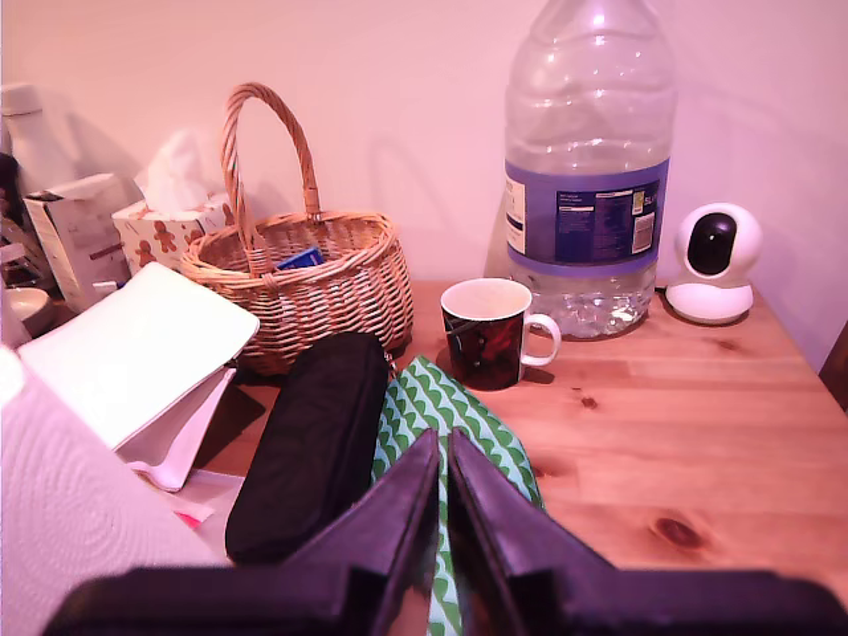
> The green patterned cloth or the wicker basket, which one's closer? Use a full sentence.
Out of the wicker basket and the green patterned cloth, closest to the camera is the green patterned cloth.
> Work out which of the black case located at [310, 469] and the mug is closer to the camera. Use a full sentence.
From the camera's viewpoint, the closer of the black case located at [310, 469] and the mug is the black case.
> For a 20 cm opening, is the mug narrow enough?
Yes.
